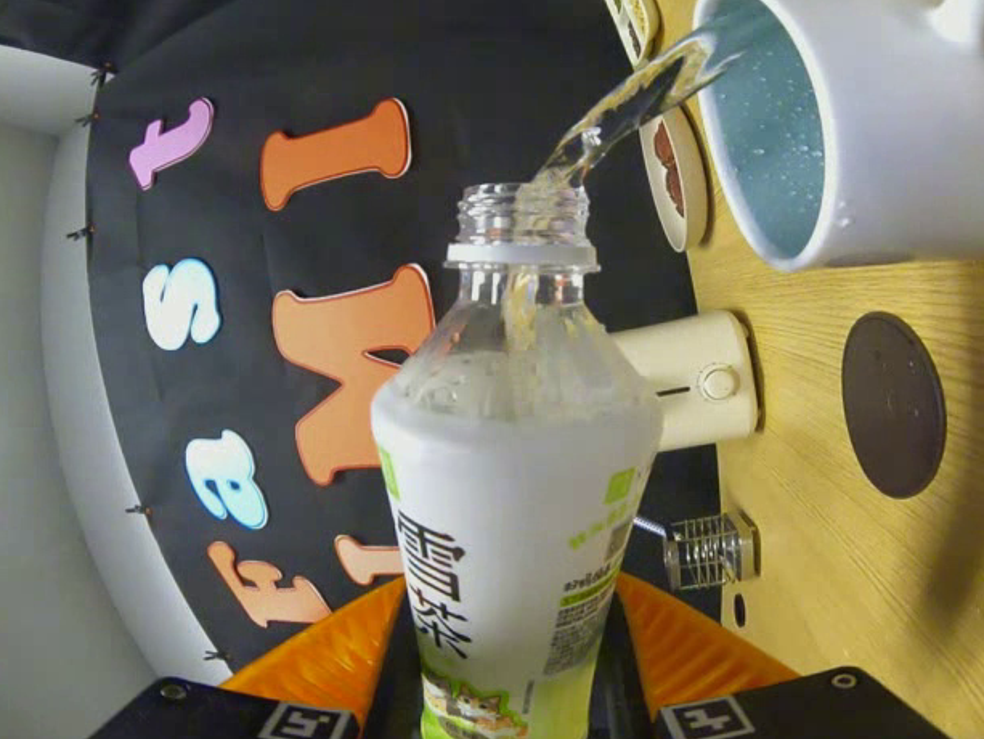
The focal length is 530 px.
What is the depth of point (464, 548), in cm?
8.8
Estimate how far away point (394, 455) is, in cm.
8.9
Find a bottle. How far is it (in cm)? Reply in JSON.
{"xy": [509, 514], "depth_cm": 8.3}
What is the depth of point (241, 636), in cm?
99.4
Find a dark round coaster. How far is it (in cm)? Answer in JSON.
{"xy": [891, 405], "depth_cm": 18.1}
